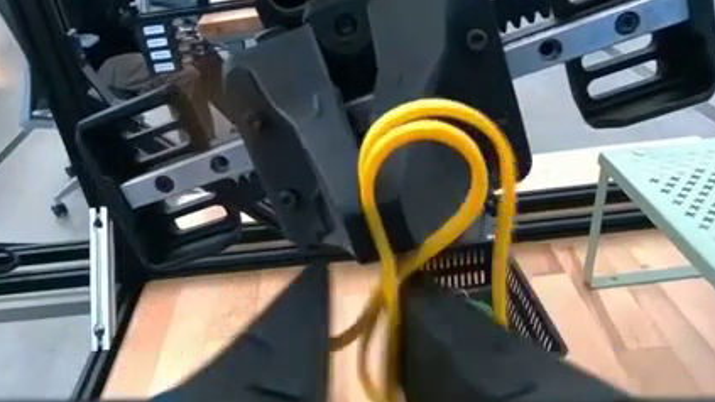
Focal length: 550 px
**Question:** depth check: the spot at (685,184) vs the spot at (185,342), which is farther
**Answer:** spot at (185,342)

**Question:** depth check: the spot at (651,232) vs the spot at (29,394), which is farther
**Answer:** spot at (29,394)

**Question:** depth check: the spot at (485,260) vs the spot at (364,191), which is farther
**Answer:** spot at (485,260)

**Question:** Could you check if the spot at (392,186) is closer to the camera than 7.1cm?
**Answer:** No.

